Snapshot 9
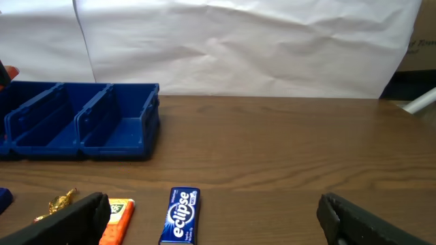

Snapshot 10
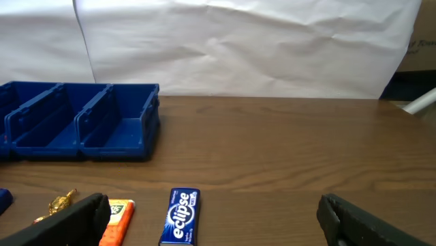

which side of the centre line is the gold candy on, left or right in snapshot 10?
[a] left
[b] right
[a] left
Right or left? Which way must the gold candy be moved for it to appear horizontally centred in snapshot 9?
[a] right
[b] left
[a] right
